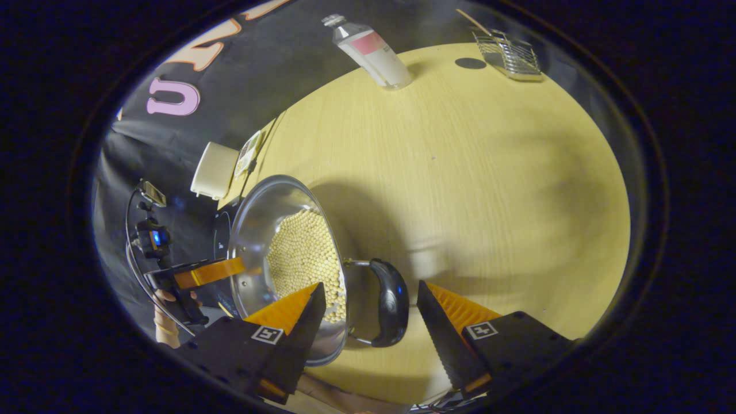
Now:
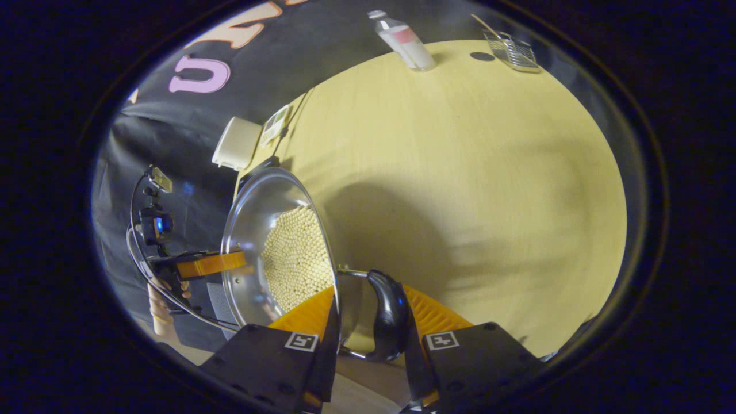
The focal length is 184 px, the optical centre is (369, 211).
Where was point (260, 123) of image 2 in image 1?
[237, 148]
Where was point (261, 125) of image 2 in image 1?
[237, 151]
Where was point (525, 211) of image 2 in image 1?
[515, 288]
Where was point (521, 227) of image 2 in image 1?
[506, 306]
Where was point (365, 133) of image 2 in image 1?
[326, 173]
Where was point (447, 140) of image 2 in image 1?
[420, 188]
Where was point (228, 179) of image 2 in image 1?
[211, 204]
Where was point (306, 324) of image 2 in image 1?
on the gripper
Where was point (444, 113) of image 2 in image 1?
[419, 147]
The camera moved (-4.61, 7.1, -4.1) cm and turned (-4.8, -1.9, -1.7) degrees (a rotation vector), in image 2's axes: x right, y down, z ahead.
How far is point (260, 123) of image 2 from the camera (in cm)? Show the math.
In image 1: (237, 148)
Lens distortion: too large to triangulate
Depth by eye ≈ 61.4 cm
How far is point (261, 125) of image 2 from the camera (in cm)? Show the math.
In image 1: (237, 151)
Lens distortion: too large to triangulate
Depth by eye ≈ 62.7 cm
